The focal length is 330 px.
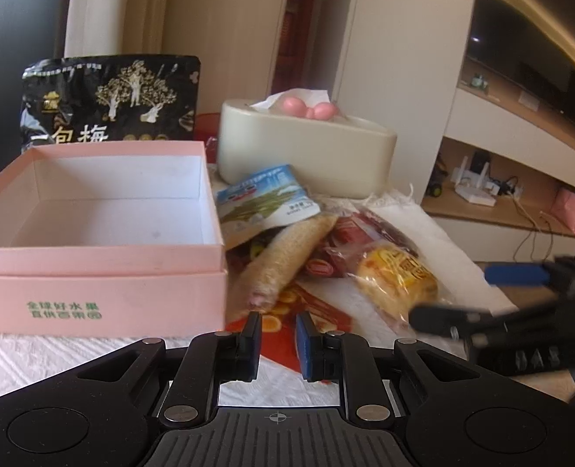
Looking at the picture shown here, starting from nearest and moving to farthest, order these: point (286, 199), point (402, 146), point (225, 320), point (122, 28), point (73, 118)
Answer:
1. point (225, 320)
2. point (286, 199)
3. point (73, 118)
4. point (122, 28)
5. point (402, 146)

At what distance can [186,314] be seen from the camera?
0.18 meters

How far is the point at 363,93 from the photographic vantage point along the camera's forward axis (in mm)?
944

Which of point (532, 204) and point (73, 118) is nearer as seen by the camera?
point (73, 118)

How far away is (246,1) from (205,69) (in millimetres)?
207

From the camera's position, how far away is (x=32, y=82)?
278mm

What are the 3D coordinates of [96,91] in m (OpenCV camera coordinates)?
(-0.224, -0.170, 0.312)

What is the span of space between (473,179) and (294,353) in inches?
66.94

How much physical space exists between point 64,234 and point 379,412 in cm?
30.0

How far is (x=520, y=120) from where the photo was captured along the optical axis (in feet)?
3.53

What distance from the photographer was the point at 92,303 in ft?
0.52

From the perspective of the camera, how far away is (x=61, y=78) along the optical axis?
0.945 ft

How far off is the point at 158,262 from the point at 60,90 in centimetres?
31.0

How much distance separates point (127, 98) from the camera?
0.33m

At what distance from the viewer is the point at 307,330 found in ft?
0.38

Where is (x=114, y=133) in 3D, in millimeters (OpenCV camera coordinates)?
(-204, -120, 338)

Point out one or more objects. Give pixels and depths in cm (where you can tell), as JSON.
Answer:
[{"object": "cream tissue holder", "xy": [306, 153], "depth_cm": 38.7}, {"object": "blue-and-white pouch", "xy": [267, 196], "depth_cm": 29.9}, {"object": "red packet", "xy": [311, 306]}, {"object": "black snack bag", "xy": [110, 105], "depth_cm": 32.5}, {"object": "long beige bar", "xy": [284, 252], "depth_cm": 23.1}]

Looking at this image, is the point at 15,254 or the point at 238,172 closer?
the point at 15,254
